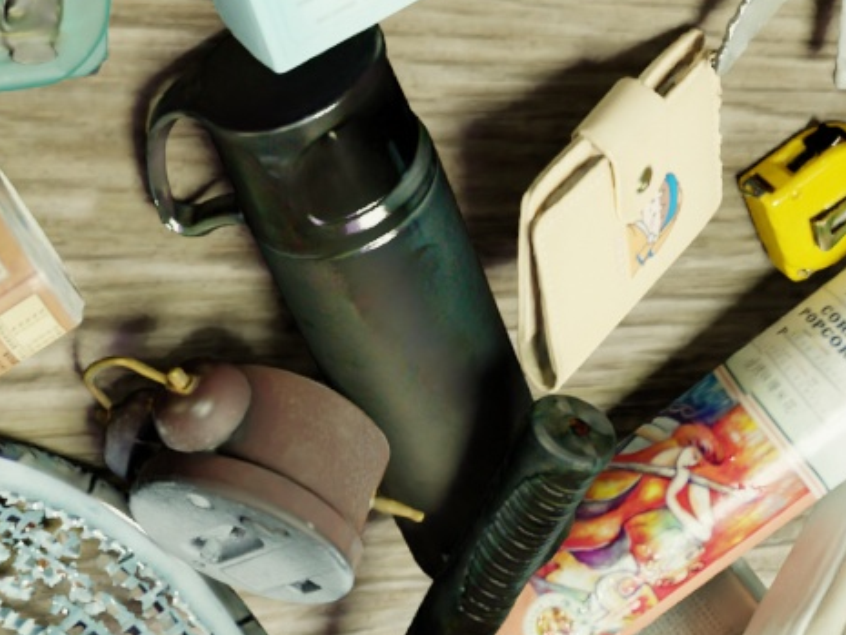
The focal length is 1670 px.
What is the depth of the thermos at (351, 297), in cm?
58.4
